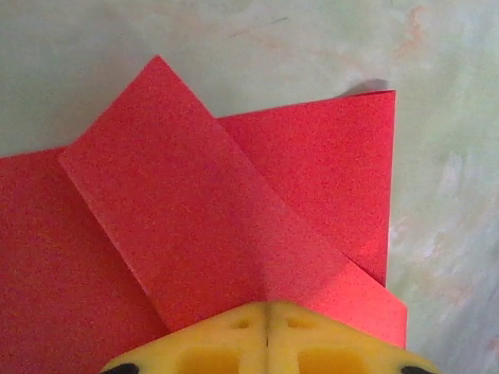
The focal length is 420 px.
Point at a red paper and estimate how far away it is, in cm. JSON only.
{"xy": [214, 244], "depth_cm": 7.9}
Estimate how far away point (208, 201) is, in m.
0.076
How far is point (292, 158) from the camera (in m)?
0.087
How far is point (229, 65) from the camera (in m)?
0.072
